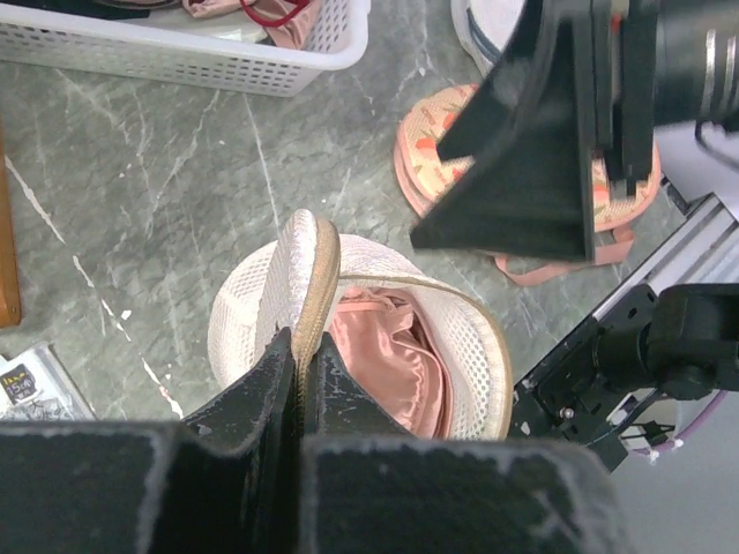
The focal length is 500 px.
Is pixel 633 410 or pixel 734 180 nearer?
pixel 633 410

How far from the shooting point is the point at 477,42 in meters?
0.56

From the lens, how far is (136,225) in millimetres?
405

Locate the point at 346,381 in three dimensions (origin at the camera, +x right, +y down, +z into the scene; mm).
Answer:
(-5, 21, 100)

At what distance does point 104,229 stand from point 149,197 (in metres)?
0.05

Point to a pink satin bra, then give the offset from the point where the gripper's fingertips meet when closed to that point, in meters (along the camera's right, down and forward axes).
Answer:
(387,360), offset (0.031, 0.043, 0.222)

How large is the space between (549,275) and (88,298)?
437mm

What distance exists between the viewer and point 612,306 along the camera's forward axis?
558 millimetres

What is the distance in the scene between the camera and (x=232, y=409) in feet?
0.28

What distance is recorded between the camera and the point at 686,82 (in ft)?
0.63

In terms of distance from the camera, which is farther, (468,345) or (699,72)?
(468,345)

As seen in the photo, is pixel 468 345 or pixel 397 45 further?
pixel 397 45

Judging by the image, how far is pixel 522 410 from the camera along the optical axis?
0.49 meters

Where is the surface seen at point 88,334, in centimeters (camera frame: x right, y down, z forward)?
(-21.9, 4.5, 37.1)

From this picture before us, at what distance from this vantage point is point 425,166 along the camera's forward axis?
48.7 cm

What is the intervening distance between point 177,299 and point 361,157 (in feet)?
0.74

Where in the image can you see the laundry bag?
(246, 306)

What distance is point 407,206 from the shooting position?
1.646ft

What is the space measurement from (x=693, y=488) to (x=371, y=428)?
0.59m
